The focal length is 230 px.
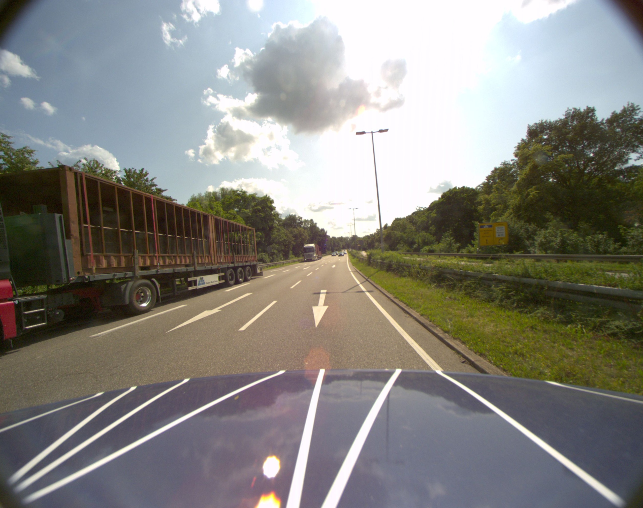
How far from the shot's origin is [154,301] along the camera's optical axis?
24.5 ft

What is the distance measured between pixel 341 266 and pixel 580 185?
28.5 metres

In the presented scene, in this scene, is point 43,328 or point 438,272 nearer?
point 43,328

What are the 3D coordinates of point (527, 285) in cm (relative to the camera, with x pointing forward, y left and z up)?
(446, -404, -57)

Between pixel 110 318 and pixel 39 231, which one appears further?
pixel 110 318

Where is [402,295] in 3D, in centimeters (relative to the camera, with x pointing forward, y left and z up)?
(749, -265, -129)

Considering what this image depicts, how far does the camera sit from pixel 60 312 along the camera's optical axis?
5045mm

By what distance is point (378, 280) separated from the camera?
1164cm

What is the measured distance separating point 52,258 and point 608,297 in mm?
10043

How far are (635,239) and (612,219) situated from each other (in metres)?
12.2

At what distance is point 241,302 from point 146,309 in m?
2.83

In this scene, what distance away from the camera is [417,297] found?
22.9ft

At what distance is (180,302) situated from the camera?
9357 millimetres

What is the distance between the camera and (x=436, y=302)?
20.6 ft

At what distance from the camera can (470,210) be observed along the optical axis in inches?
2248

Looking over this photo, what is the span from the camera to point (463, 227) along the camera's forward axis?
56.8 metres

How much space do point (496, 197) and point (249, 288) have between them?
37.8 meters

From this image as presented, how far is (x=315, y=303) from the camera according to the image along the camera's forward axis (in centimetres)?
770

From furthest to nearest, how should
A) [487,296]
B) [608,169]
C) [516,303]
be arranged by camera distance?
[608,169], [487,296], [516,303]

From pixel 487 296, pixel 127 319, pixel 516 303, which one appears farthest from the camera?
pixel 127 319

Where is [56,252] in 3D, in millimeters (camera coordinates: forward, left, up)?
(4908, 5776, 80)

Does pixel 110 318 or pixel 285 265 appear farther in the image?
pixel 285 265

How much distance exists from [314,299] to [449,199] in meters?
62.6
